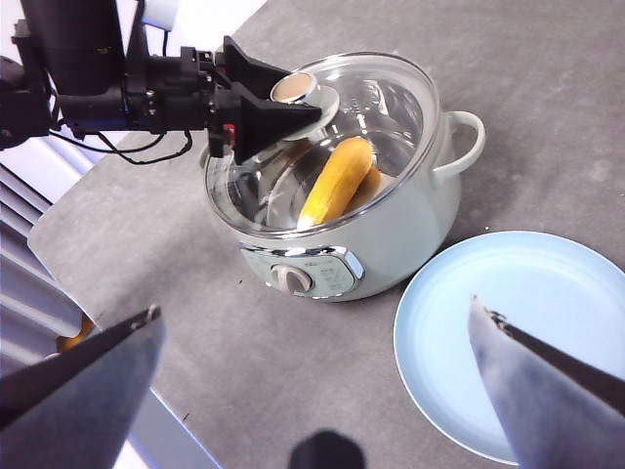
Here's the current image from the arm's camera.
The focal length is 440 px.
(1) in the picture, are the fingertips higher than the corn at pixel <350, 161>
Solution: No.
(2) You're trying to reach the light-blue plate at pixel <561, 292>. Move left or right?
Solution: The answer is right.
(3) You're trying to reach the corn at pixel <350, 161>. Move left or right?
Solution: The answer is right.
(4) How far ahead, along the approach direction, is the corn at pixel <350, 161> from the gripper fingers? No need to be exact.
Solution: Estimated 0.34 m.
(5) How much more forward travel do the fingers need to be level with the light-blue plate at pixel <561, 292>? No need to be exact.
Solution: 0.22 m.
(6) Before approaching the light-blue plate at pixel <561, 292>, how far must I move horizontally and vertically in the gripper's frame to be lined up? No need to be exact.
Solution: It's 0.21 m right and 0.12 m down in the gripper's frame.
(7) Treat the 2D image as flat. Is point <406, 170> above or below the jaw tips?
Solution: In the 2D image, point <406, 170> is above the jaw tips.
